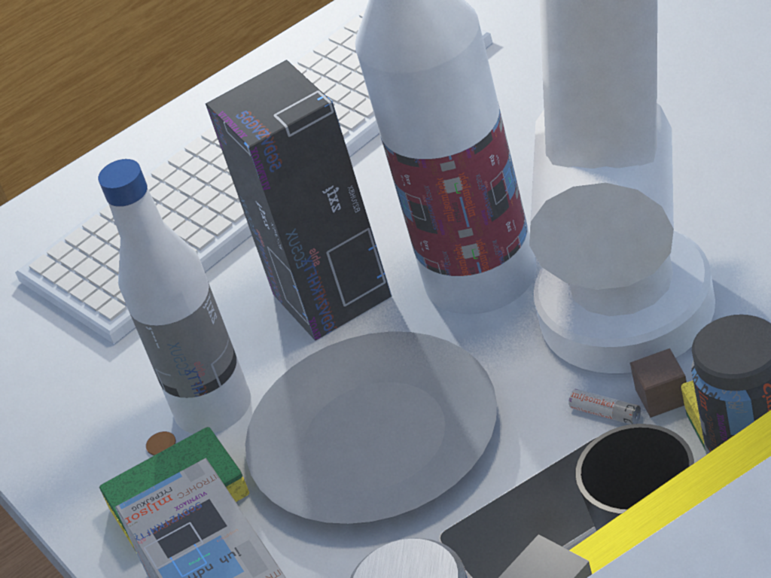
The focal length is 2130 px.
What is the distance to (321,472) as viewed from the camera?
1.515m

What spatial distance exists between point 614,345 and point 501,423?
9.7 centimetres

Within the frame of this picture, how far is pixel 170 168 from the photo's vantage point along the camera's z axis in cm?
178.7

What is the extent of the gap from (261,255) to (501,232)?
0.637ft

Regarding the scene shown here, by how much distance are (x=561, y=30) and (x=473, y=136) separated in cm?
15.8

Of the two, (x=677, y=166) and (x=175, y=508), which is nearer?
(x=175, y=508)

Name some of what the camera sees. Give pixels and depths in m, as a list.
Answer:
- bottle [173, 308]: 1.489 m
- coin [159, 442]: 1.576 m

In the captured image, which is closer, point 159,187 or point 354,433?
point 354,433

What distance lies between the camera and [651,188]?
142.7 cm

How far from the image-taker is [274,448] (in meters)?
1.532

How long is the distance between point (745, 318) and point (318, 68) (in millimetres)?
619

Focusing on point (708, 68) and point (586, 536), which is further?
point (708, 68)

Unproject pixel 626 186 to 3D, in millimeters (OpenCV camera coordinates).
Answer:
(159, -68, 1414)

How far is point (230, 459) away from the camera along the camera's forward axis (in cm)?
151.4

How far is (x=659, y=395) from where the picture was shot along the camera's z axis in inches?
58.10

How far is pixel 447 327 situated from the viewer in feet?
5.248

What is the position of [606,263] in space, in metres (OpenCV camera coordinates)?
(0.151, -0.017, 1.463)

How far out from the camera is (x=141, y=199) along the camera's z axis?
1.445 meters
